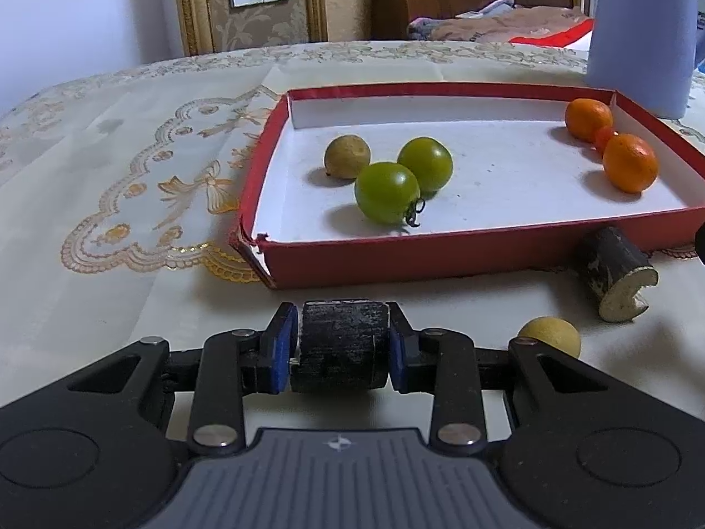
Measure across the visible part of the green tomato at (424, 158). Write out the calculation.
True span ≈ 3.3 cm
Opposite edges: (410, 140), (445, 184)
Span in pixels = √((445 - 410)² + (184 - 140)²) = 56 px
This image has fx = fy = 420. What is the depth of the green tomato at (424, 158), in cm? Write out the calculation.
Depth = focal length × true span / span in pixels = 420 × 3.3 / 56 = 24.8 cm
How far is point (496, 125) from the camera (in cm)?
33.1
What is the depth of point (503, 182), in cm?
26.1
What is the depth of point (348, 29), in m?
1.168
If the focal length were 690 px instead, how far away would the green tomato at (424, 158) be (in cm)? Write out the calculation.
Depth = focal length × true span / span in pixels = 690 × 3.3 / 56 = 40.7 cm
